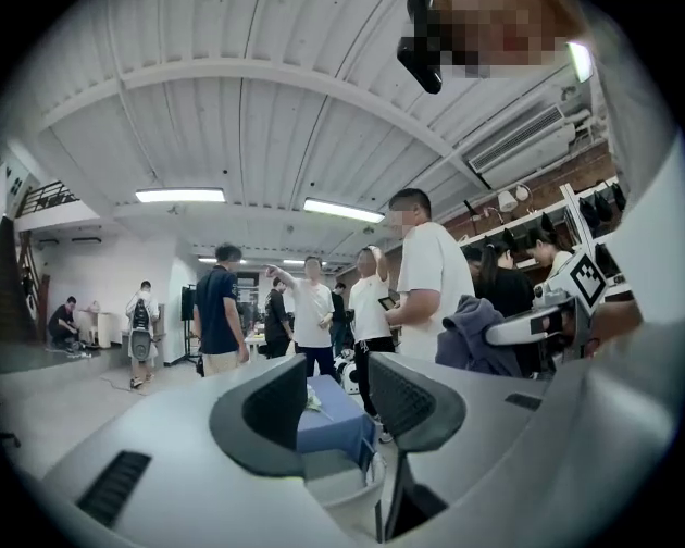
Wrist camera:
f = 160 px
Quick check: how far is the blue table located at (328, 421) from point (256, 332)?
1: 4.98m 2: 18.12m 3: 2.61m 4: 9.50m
3
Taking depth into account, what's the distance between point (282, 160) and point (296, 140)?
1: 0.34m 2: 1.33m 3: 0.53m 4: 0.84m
1
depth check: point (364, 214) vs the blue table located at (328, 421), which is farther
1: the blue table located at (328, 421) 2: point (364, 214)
2
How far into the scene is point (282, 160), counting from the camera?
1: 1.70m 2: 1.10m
1
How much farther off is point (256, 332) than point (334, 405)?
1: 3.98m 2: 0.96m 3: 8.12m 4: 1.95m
4
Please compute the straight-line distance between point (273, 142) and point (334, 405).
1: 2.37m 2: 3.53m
1
